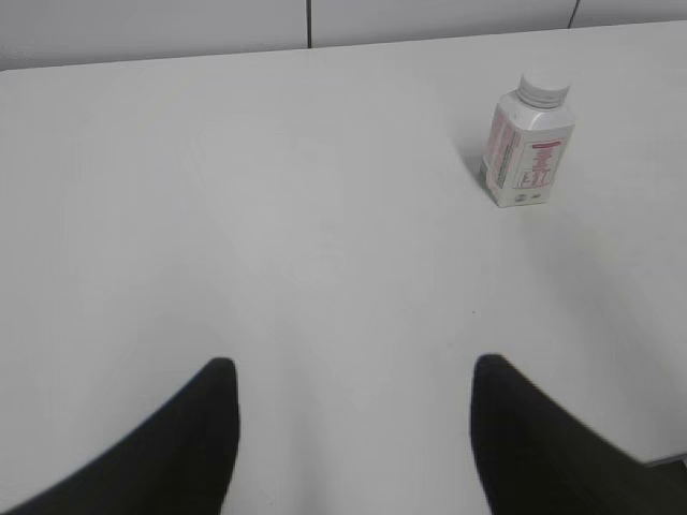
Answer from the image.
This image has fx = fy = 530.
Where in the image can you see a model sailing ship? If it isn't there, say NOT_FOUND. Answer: NOT_FOUND
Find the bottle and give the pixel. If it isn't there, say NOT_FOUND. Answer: (524, 158)
